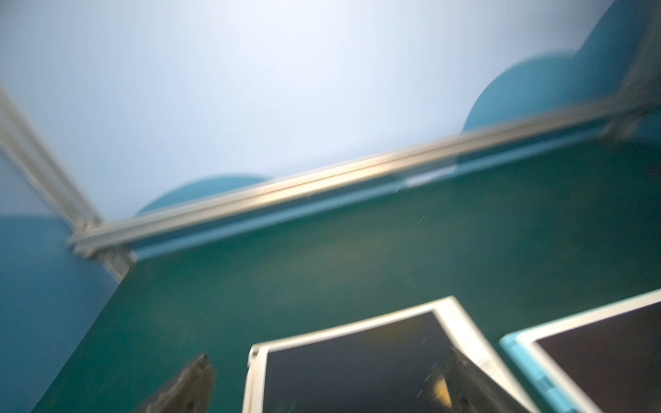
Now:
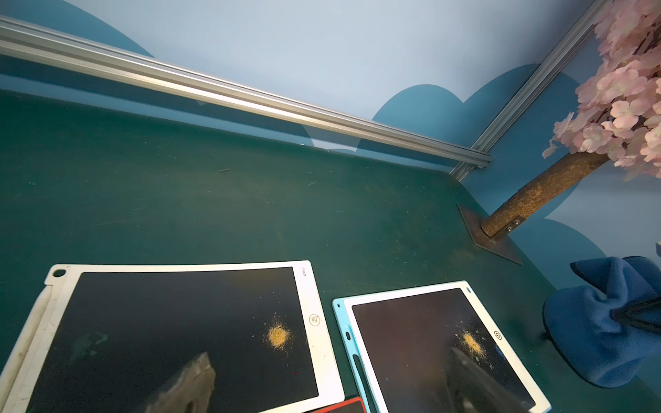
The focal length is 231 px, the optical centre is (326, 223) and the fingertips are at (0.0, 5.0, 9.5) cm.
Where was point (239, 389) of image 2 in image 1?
out of view
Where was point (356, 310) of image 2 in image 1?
[544, 346]
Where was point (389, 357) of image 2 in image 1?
[630, 404]
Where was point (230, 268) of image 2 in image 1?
[373, 323]
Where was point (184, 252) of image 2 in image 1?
[330, 317]
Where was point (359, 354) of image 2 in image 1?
[579, 406]
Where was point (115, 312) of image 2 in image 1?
[295, 382]
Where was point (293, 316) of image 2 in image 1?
[452, 364]
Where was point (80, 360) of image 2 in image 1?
out of view
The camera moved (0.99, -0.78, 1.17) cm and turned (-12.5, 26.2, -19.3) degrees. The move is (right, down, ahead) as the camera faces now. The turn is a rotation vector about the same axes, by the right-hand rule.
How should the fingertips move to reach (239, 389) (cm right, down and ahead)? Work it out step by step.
Same point in image 1: out of view, so can't triangulate
Estimated depth ≈ 20.0 cm
Right of the camera ≈ -7.6 cm
Down from the camera ≈ 13.4 cm
Offset = (right, down, depth) - fingertips = (-7.6, 13.4, 20.0) - (0.0, 5.0, 9.5) = (-7.6, 8.4, 10.5) cm
Between the fingers? no
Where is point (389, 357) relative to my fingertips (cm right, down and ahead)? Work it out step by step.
Same point in image 1: (630, 404)
Lens distortion: small, but non-square pixels can throw off triangulation
Estimated depth ≈ 27.1 cm
Right of the camera ≈ 7.3 cm
Down from the camera ≈ 14.7 cm
Offset = (right, down, depth) - fingertips = (7.3, 14.7, 27.1) - (0.0, 5.0, 9.5) = (7.3, 9.7, 17.6) cm
Between the fingers? no
